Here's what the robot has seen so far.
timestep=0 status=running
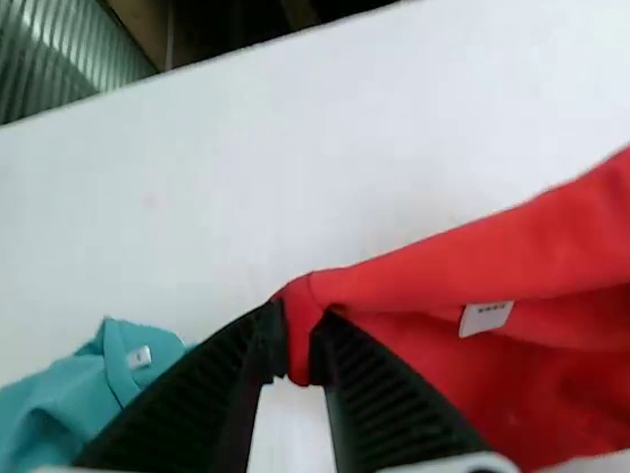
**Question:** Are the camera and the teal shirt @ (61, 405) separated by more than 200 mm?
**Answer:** Yes.

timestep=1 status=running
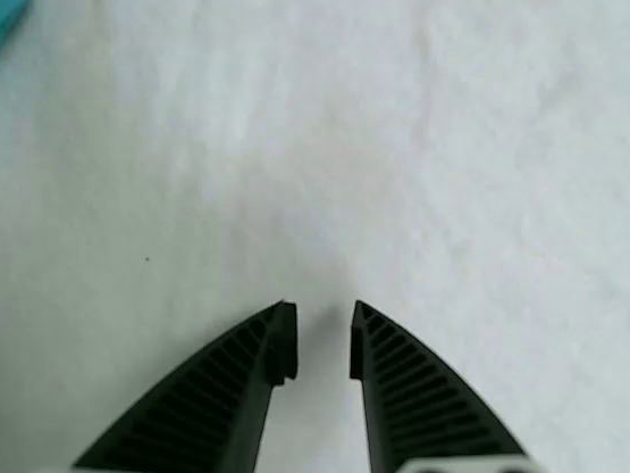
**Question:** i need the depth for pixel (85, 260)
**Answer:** 136 mm.

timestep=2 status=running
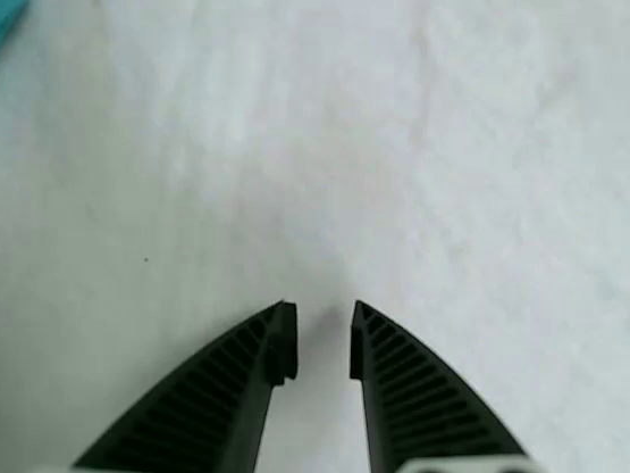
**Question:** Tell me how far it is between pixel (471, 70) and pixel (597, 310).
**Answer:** 65 mm.

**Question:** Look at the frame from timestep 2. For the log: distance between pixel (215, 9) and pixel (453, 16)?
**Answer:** 58 mm.

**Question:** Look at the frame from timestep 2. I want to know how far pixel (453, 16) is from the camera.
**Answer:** 122 mm.

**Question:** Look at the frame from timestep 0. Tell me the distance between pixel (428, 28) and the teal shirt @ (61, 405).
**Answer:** 447 mm.

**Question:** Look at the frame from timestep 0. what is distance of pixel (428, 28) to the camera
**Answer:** 505 mm.

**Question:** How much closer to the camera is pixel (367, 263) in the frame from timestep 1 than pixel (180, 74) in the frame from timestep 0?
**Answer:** 439 mm.

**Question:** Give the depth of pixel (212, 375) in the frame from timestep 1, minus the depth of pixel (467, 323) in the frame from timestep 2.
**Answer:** -26 mm.

